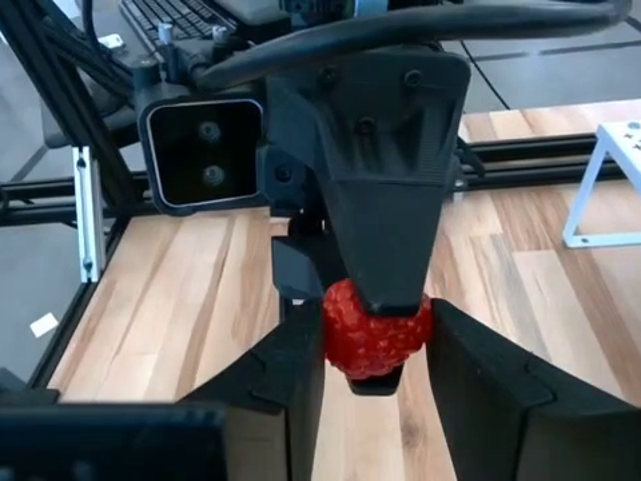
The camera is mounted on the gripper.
* **farther one between pixel (x=202, y=112) and pixel (x=339, y=75):** Pixel (x=202, y=112).
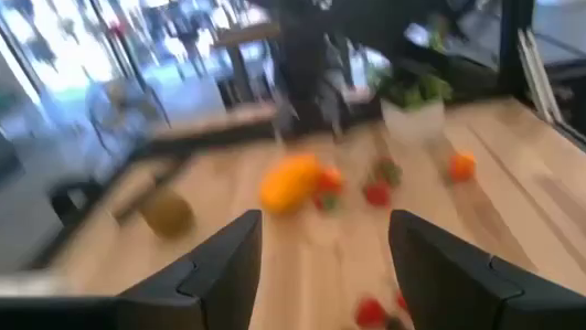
* **farther one between pixel (x=455, y=247) and pixel (x=332, y=295):** Pixel (x=332, y=295).
